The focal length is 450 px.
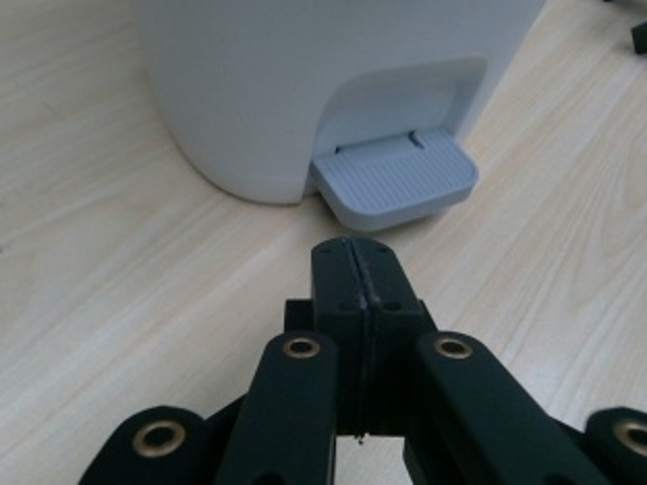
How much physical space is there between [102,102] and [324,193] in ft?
0.464

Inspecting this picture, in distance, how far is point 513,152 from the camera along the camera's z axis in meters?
0.262

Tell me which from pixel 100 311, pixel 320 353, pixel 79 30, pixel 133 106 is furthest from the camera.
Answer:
pixel 79 30

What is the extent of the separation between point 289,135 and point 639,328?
17.4 centimetres

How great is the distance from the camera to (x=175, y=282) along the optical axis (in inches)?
7.27

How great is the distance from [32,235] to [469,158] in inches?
7.70

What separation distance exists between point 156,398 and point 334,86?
13.1 cm

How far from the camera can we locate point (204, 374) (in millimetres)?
165

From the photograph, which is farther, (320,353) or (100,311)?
(100,311)

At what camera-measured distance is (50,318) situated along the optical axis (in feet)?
0.555

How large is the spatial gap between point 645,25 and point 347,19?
30.0 centimetres

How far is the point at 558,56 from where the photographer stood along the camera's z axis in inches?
13.11

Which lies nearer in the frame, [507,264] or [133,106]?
[507,264]

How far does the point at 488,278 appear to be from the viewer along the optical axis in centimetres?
20.7

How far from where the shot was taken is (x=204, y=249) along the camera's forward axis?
0.196 metres

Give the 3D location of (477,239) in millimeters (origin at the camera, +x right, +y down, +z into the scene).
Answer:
(74, -2, 220)

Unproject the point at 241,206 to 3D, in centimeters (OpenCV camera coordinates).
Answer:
(-3.9, -1.7, 21.3)

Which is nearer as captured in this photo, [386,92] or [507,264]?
[386,92]

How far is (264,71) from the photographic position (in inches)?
6.23

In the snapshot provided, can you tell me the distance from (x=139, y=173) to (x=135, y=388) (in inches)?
4.17

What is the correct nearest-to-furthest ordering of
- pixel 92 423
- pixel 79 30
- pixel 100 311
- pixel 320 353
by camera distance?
1. pixel 320 353
2. pixel 92 423
3. pixel 100 311
4. pixel 79 30

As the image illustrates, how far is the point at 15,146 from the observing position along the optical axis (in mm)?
216

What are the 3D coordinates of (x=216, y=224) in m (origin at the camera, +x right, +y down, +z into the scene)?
(-0.049, -0.008, 0.204)
